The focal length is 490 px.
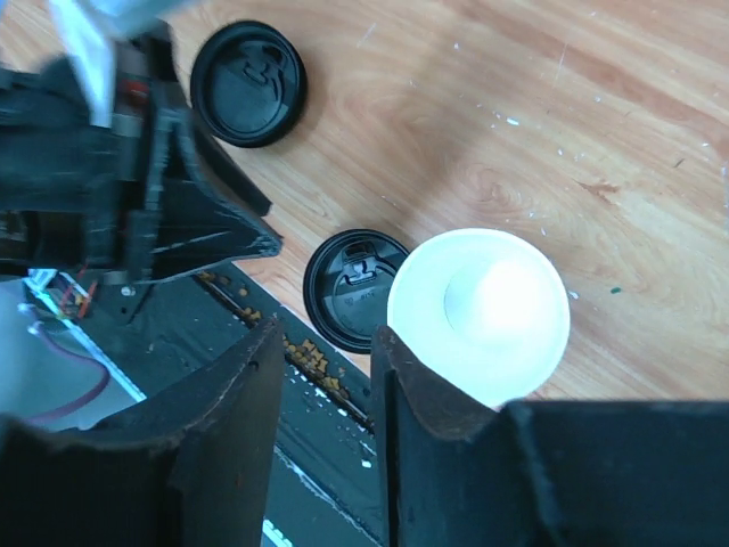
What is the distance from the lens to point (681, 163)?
0.312 m

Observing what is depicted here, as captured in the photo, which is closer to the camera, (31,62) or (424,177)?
(424,177)

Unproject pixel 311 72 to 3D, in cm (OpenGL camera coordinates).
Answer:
(-4.3, 16.2, -39.0)

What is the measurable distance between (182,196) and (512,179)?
0.224 meters

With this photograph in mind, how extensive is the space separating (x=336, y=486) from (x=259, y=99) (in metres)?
0.310

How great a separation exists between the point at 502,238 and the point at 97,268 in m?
0.189

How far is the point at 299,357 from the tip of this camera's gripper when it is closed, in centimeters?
26.8

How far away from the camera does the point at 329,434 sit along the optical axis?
0.388 metres

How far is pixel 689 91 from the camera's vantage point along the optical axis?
0.310m

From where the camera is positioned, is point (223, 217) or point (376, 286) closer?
point (223, 217)

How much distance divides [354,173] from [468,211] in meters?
0.092

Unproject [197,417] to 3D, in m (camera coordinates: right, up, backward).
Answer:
(-0.026, -0.023, -0.076)

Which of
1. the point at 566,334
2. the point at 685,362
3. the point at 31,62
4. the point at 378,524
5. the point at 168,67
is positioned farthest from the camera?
the point at 31,62

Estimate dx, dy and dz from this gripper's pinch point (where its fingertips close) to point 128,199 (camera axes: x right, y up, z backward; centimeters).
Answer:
(-8.8, 4.8, -5.3)

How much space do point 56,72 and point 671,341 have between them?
36.3 centimetres

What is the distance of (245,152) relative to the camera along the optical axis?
1.341 ft

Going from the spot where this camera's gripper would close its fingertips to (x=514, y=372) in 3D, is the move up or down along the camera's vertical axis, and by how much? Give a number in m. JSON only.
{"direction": "down", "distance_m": 0.031}

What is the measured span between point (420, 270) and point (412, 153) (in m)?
0.131

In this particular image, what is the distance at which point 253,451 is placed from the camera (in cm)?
11.3

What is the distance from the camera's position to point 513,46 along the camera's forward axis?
0.342 m

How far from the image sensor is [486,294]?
34.8 cm

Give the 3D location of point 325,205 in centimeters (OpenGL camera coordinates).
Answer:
(-3.1, 5.4, -38.7)

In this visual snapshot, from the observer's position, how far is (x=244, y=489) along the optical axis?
0.105 meters

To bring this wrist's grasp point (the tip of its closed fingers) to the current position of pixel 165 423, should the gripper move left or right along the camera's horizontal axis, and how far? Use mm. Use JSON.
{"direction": "left", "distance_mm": 17}

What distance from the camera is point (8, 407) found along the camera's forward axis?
0.497 meters

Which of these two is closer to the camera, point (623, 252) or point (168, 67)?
point (168, 67)

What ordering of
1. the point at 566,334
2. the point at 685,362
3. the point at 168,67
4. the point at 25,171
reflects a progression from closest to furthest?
the point at 25,171, the point at 168,67, the point at 566,334, the point at 685,362
